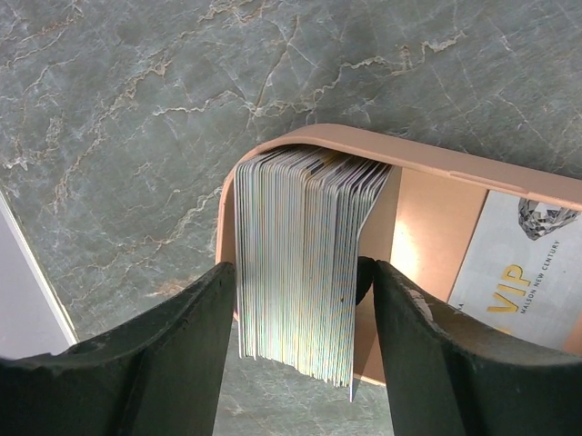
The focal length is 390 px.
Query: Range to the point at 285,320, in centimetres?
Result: 14.6 cm
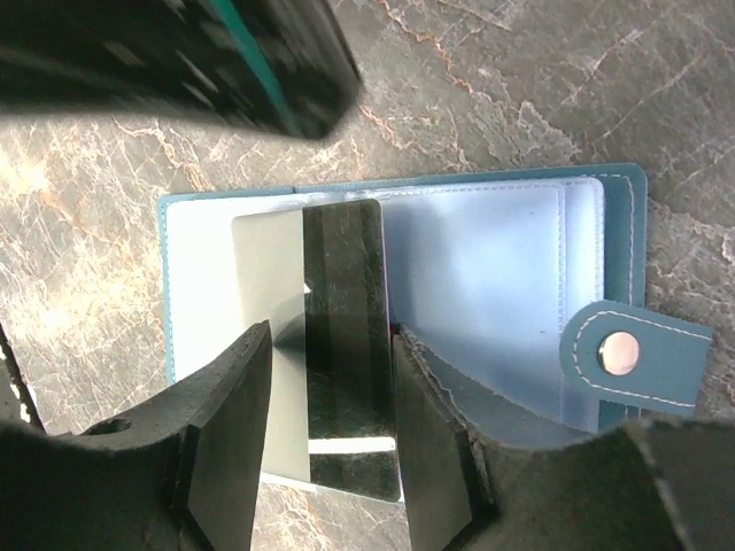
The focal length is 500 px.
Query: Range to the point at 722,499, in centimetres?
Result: 3.2 cm
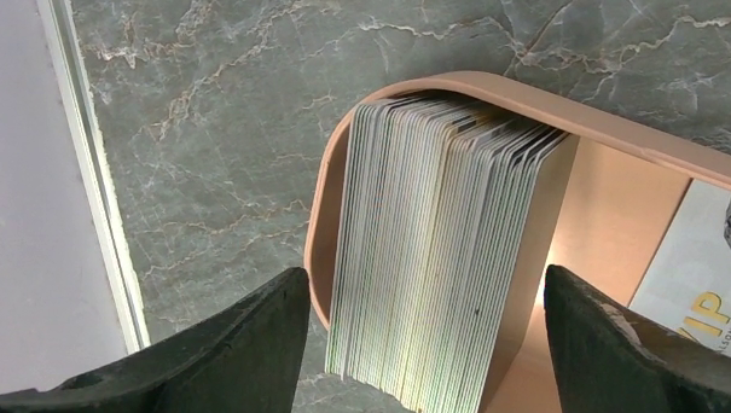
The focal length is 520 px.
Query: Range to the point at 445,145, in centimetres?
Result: 12.2 cm
